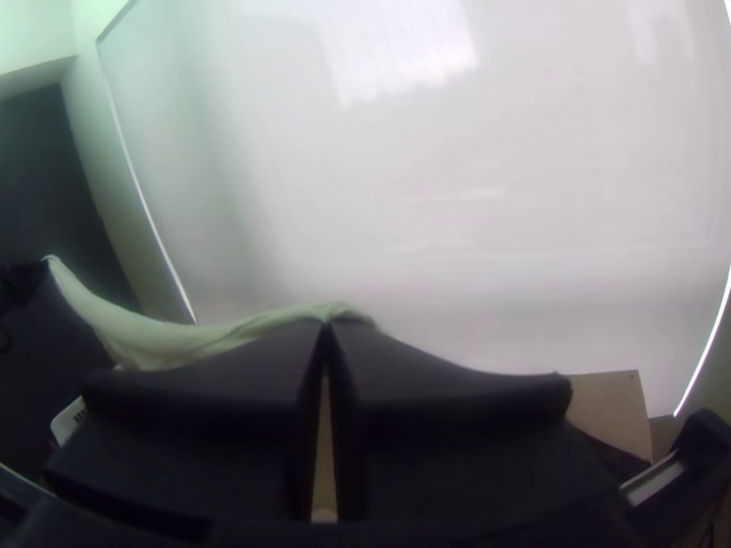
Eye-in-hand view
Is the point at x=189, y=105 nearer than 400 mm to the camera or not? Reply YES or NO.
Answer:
NO
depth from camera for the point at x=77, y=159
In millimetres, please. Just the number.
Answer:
1232
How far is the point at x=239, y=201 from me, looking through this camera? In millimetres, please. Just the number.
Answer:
936
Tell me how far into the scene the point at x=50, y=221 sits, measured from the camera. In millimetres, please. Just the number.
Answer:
1152
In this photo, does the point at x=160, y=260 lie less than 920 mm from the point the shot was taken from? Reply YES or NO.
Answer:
NO
